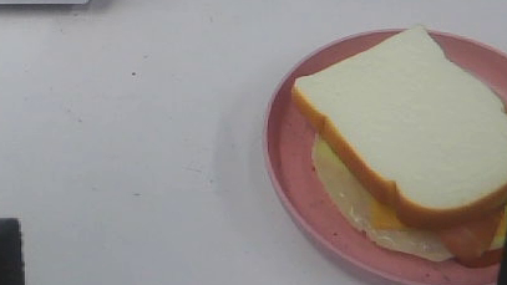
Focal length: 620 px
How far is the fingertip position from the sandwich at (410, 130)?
27.3 centimetres
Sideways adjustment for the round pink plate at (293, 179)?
right 2.7 centimetres
